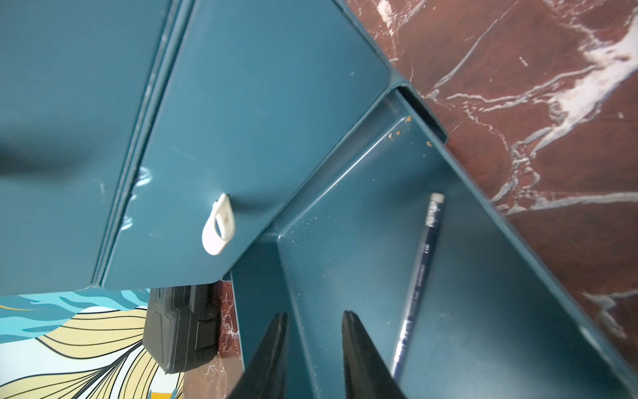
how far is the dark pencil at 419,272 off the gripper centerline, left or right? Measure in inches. Right 2.6 in
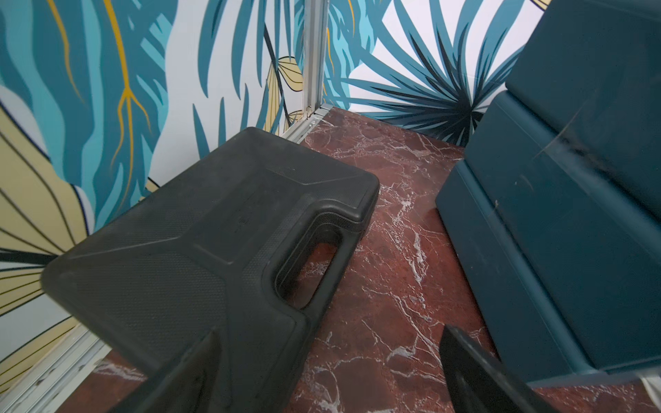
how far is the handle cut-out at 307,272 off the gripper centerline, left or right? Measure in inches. Left 1.0 in
